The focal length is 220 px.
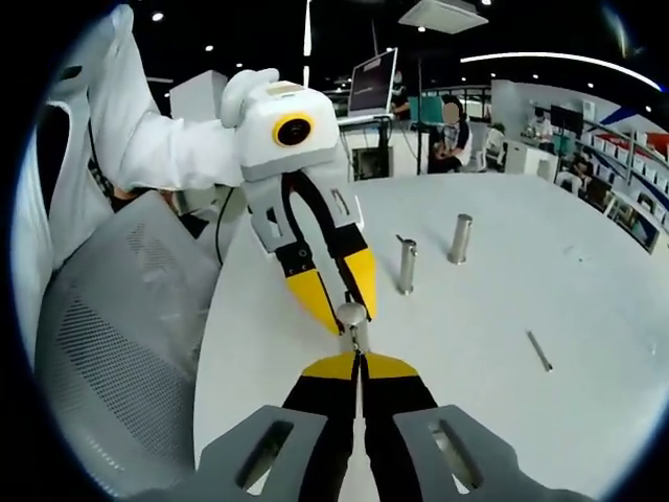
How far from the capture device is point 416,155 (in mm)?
1926

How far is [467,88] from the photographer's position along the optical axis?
3.51m

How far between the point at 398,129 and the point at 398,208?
6.377 feet

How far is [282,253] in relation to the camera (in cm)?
14.3

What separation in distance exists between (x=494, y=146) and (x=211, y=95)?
16.133 ft

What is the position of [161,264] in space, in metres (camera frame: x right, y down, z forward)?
(-0.244, 0.011, 0.211)

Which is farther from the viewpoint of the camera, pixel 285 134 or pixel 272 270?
pixel 272 270

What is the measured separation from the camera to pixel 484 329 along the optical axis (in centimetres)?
18.3

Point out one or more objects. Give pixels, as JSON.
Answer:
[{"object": "cotter pin", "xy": [538, 350]}]

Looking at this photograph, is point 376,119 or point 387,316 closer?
point 387,316

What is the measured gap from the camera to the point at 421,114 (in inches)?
59.34

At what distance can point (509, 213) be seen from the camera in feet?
1.27

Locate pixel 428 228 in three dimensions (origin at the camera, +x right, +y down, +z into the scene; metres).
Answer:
(0.130, -0.045, 0.350)

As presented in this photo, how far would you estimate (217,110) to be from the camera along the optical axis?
2.92 metres

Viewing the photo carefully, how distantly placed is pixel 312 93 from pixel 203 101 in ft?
15.01

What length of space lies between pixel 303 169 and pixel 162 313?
239 millimetres

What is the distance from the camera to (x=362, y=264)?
151 mm

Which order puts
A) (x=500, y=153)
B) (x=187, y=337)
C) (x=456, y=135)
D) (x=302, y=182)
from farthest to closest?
(x=500, y=153) > (x=456, y=135) > (x=187, y=337) > (x=302, y=182)
